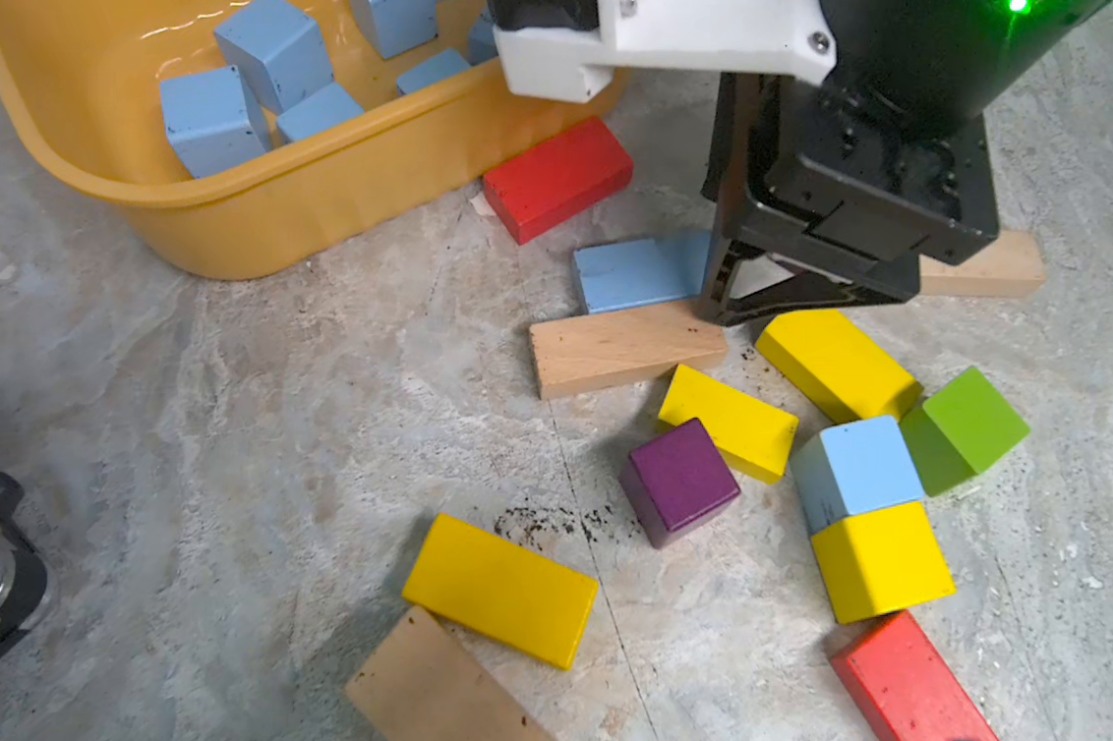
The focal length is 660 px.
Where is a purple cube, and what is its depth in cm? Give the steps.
Location: (678, 483)
Endpoints: (651, 440), (700, 523)
Size in the image = sqrt((700 - 651)^2 + (523 - 440)^2) = 96 px
Actual size: about 3.0 cm
Depth = focal length * actual size / size in the image = 660 * 3.0 / 96 = 20.6 cm
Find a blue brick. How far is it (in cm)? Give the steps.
Location: (855, 474)
Endpoints: (798, 489), (908, 452)
Size in the image = sqrt((908 - 798)^2 + (489 - 452)^2) = 116 px
Actual size: about 4.0 cm
Depth = focal length * actual size / size in the image = 660 * 4.0 / 116 = 22.8 cm
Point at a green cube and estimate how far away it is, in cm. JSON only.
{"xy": [966, 425], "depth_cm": 23.9}
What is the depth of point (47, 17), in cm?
26.3
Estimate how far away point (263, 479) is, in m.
0.24
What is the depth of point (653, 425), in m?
0.26
